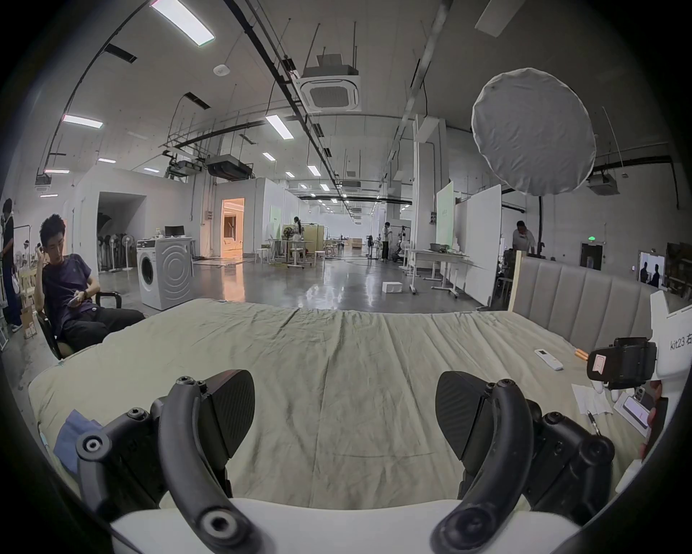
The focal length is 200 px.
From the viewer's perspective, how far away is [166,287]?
1806 mm

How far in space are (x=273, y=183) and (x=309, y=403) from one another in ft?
25.97

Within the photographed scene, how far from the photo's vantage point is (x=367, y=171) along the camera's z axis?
7.67 metres

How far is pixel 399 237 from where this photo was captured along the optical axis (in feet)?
23.50

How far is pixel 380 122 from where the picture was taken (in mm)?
5280

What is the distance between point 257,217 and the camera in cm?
658.6

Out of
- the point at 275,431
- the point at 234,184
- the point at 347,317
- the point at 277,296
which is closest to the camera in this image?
the point at 275,431

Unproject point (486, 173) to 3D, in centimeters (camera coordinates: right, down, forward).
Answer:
(520.1, -387.4, 580.1)

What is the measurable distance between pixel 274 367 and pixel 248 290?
10.335 feet

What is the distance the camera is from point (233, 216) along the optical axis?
6.79 metres

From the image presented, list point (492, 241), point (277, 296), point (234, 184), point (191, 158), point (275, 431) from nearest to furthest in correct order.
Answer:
point (275, 431) → point (492, 241) → point (277, 296) → point (191, 158) → point (234, 184)

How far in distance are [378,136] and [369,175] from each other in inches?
78.16

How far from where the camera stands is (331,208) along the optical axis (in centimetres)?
747.1

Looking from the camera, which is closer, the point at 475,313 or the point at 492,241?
the point at 475,313

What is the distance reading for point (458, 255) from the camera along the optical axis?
319.1 centimetres

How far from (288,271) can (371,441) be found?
196.74 inches

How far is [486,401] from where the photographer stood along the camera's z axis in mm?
61

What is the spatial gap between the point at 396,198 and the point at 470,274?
5065mm

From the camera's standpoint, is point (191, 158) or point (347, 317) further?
point (191, 158)

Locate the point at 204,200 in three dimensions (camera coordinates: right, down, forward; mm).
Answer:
(-5080, -2777, 5880)

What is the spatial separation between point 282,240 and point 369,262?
2.90m

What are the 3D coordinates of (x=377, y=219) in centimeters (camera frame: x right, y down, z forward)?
(116.7, -214.0, 731.6)

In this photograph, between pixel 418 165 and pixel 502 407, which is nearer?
pixel 502 407
